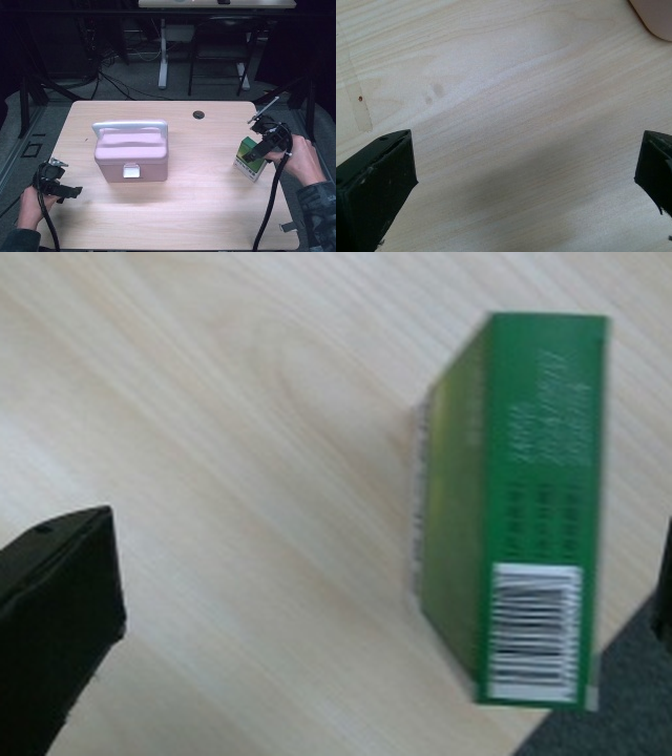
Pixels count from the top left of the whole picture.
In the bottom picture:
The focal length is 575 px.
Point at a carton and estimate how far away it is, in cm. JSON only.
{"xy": [515, 506], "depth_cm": 13.2}
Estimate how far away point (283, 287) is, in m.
0.272
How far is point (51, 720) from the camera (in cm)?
7.3
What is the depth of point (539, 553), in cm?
13.1
